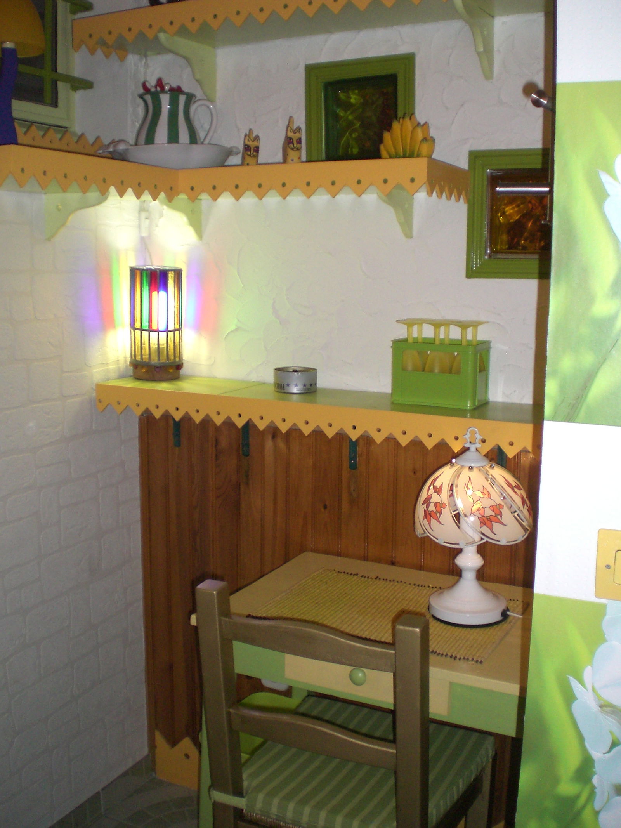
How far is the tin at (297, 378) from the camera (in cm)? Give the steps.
Edge pixels: (273, 380), (316, 380)
Actual span: about 9.9 cm
Apparent span = 316 - 273 = 43 px
Focal length: about 910 px
Distance from the camera = focal length * actual span / apparent span = 910 * 9.9 / 43 = 209.5 cm
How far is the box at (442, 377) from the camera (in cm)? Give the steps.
Edge pixels: (391, 373), (488, 373)
Actual span: about 20.6 cm
Apparent span = 488 - 391 = 97 px
Distance from the camera = focal length * actual span / apparent span = 910 * 20.6 / 97 = 193.3 cm
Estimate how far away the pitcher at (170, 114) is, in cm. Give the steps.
Edge pixels: (141, 121), (216, 121)
Actual span: about 16.9 cm
Apparent span = 216 - 141 = 75 px
Distance from the camera = focal length * actual span / apparent span = 910 * 16.9 / 75 = 205.1 cm
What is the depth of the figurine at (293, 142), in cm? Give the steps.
Edge pixels: (292, 116), (290, 163)
Actual span: about 10.1 cm
Apparent span = sqrt((292 - 290)^2 + (163 - 116)^2) = 47 px
Distance from the camera = focal length * actual span / apparent span = 910 * 10.1 / 47 = 195.6 cm
